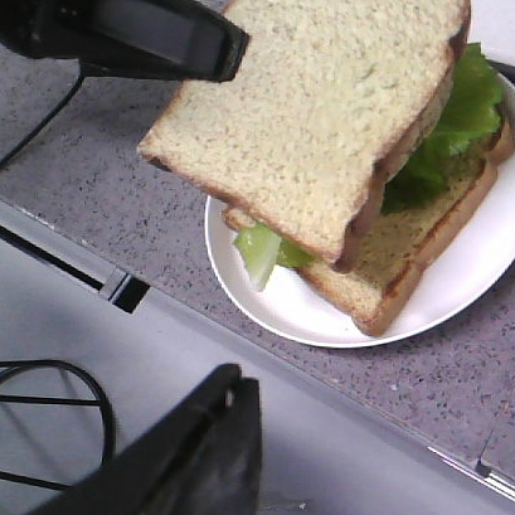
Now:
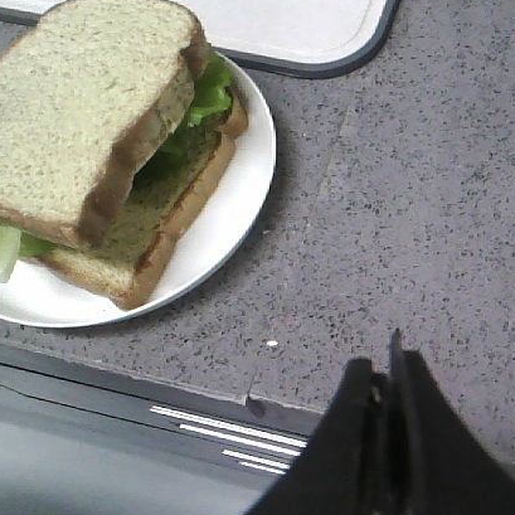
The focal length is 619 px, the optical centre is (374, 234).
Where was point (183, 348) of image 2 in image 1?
[417, 387]
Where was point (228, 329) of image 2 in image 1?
[465, 378]
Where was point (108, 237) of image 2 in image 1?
[360, 258]
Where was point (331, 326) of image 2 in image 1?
out of view
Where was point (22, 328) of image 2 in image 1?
[272, 331]
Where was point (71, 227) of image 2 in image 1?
[333, 258]
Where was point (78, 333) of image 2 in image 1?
[321, 348]
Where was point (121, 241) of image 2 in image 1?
[371, 264]
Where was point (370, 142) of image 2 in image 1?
out of view
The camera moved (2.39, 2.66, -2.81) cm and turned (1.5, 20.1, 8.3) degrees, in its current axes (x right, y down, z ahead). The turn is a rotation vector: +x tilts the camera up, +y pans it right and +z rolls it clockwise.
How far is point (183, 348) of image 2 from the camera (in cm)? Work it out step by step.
Same point in image 1: (417, 387)
Lens distortion: small
Corrected for the turn = (417, 387) rotated by (-1.5, -20.1, -8.3) degrees = (220, 418)
Disparity in y = 418 − 348 = 70 px
Pixels from centre = 418 − 234 = 184 px
Depth = (focal length × move down − pixels from centre × move ahead) / disparity = (619 × 2.66 − 184 × (-2.81)) / 70 = (1646.54 − (-517.04)) / 70 = 2163.58 / 70 = 30.9 cm
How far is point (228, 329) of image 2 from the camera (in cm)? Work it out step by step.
Same point in image 1: (465, 378)
Lens distortion: small
Corrected for the turn = (465, 378) rotated by (-1.5, -20.1, -8.3) degrees = (268, 397)
Disparity in y = 397 − 329 = 68 px
Pixels from centre = 397 − 234 = 163 px
Depth = (focal length × move down − pixels from centre × move ahead) / disparity = (619 × 2.66 − 163 × (-2.81)) / 68 = (1646.54 − (-458.03)) / 68 = 2104.57 / 68 = 30.9 cm
